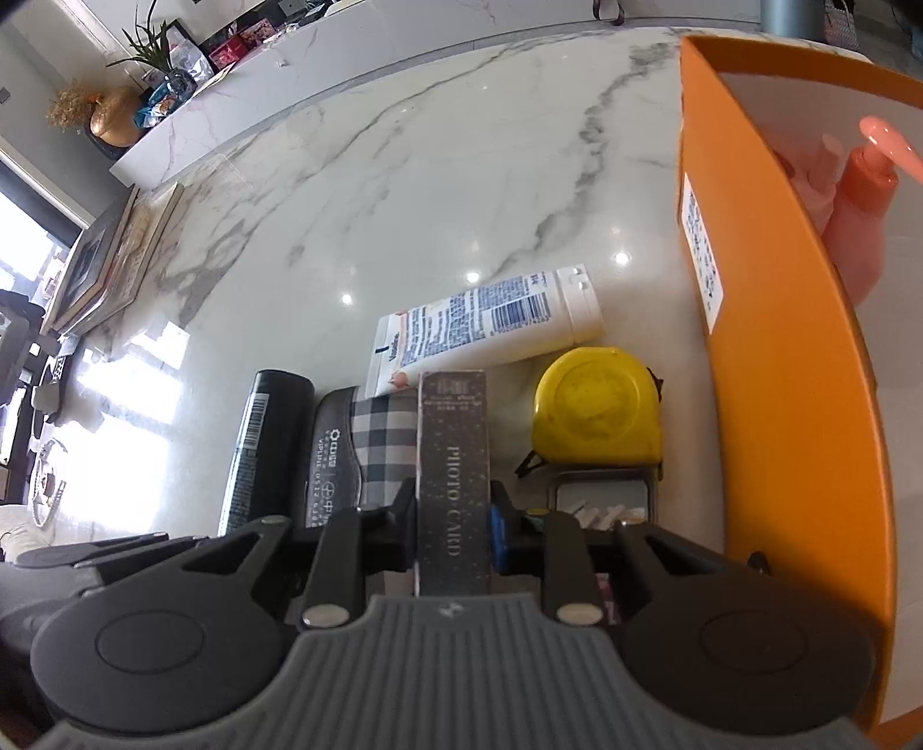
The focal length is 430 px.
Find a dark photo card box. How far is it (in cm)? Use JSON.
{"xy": [453, 462], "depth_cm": 12.4}
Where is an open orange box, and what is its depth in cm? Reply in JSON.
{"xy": [768, 370], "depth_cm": 10.3}
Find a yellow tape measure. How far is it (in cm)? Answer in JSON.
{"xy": [597, 407], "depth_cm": 16.5}
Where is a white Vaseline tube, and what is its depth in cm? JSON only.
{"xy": [491, 332], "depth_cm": 18.9}
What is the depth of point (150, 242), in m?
0.435
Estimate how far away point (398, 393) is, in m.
0.198
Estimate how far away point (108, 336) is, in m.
0.408
